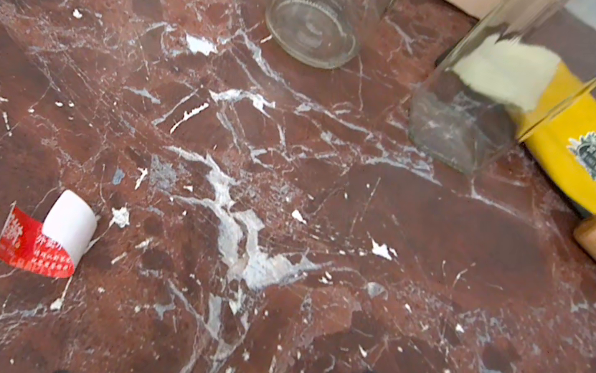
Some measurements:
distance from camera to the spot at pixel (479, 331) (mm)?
290

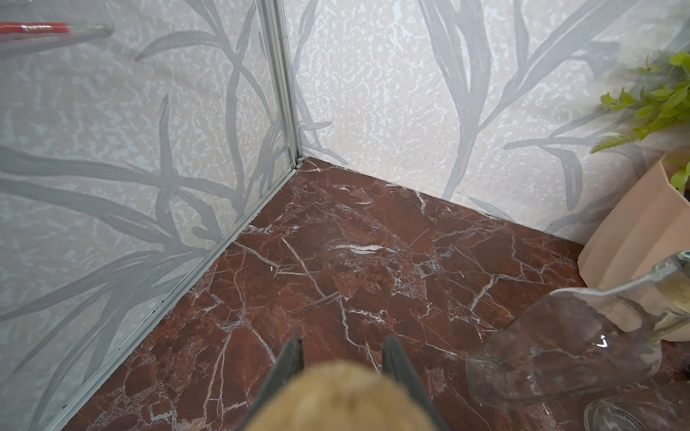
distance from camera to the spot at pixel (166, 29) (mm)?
317

